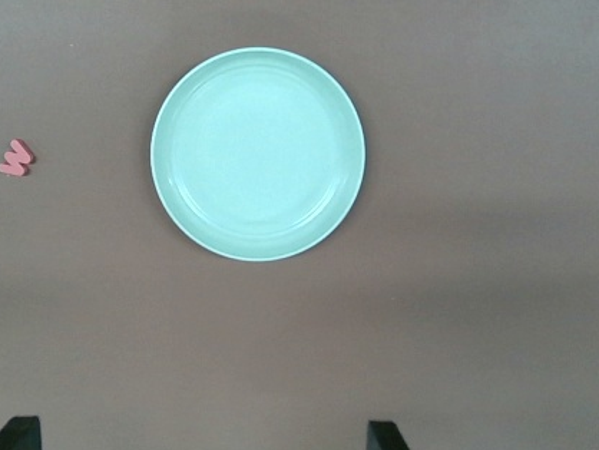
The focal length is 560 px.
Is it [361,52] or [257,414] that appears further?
[257,414]

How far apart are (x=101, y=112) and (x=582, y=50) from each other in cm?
45.4

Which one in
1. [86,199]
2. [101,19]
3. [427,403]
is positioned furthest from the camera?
[427,403]

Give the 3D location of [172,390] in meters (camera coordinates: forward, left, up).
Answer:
(0.597, 0.140, -0.182)

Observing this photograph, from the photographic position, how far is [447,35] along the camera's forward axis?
52.5 cm

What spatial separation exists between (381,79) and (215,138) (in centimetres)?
16.5

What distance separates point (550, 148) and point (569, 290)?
15.2 cm

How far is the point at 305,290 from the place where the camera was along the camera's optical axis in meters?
0.579

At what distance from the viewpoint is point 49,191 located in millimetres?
530

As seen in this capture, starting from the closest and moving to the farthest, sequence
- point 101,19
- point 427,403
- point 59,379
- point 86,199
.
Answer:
1. point 101,19
2. point 86,199
3. point 59,379
4. point 427,403

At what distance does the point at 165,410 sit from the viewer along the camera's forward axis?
603 millimetres

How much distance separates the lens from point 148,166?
20.96 inches

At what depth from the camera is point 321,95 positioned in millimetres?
517

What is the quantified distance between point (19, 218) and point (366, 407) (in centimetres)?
42.1

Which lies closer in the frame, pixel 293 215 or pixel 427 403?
pixel 293 215

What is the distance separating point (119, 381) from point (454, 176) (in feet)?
1.354

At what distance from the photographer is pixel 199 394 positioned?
1.973 ft

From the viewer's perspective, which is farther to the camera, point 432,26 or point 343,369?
point 343,369

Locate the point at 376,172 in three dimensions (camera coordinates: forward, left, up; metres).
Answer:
(0.553, -0.073, 0.051)

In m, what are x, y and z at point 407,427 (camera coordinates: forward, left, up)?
(0.631, -0.120, -0.228)

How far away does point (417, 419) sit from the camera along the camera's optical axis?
62.9 centimetres

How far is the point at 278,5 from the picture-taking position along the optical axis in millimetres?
505

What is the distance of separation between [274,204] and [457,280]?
20.7 centimetres
